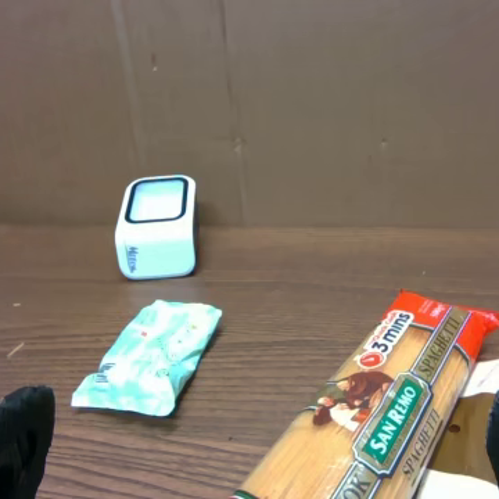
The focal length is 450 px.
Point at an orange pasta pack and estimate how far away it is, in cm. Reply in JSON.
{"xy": [352, 449], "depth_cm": 26.0}
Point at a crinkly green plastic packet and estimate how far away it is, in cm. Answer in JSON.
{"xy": [150, 361], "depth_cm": 35.3}
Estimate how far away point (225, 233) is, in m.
0.65
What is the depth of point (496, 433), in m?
0.09
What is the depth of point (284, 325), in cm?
43.5
